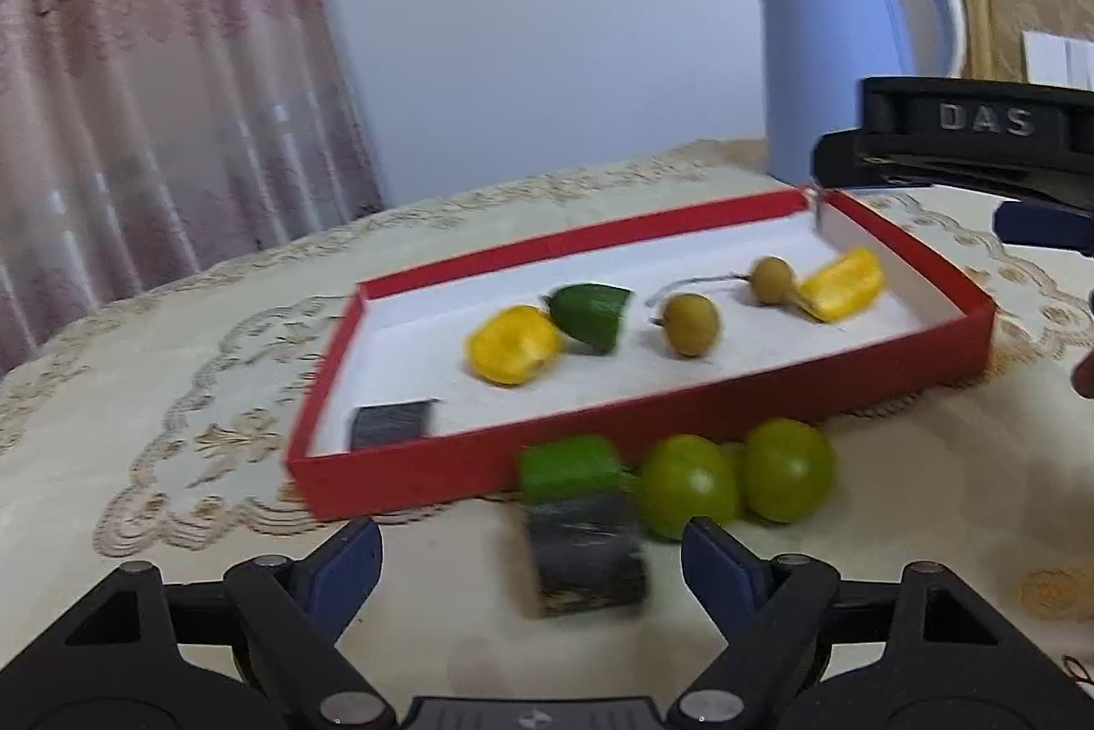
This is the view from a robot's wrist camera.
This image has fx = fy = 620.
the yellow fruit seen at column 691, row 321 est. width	1.1 inches.
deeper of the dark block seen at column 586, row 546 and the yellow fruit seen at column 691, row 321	The yellow fruit.
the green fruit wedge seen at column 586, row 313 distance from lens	11.6 inches.
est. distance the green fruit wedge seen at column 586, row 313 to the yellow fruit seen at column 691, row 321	2.0 inches.
